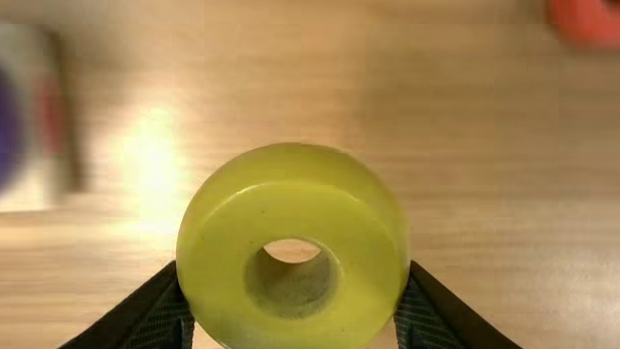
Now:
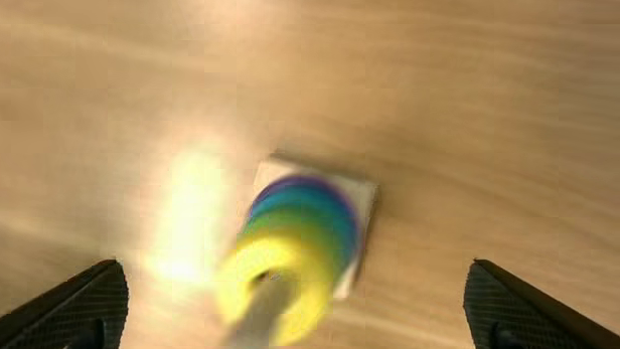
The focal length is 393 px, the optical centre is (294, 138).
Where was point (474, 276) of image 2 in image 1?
on the gripper
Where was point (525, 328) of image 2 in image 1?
on the gripper
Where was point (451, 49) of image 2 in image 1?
out of view
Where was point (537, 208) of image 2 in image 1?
out of view
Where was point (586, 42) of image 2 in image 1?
out of view
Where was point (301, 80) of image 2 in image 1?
out of view
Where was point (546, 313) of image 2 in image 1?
on the gripper
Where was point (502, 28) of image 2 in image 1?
out of view
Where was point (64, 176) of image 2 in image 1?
out of view
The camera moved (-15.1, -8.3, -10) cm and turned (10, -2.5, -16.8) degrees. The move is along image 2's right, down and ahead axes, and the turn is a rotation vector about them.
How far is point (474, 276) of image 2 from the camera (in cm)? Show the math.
Match in image 1: it moves with the camera, so can't triangulate
Depth ≈ 9.1 cm
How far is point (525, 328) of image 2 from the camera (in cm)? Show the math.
Match in image 1: it moves with the camera, so can't triangulate
Depth ≈ 7.0 cm
